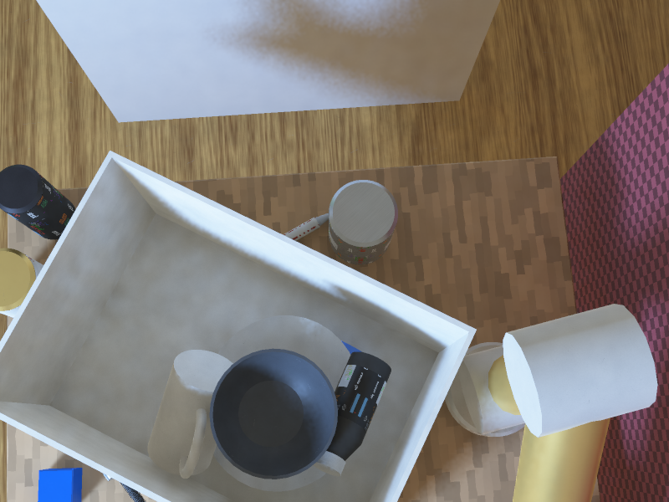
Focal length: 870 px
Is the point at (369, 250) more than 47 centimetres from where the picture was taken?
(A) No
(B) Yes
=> B
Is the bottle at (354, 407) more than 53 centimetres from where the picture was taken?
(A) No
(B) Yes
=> B
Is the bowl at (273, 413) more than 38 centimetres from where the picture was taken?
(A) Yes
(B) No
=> A
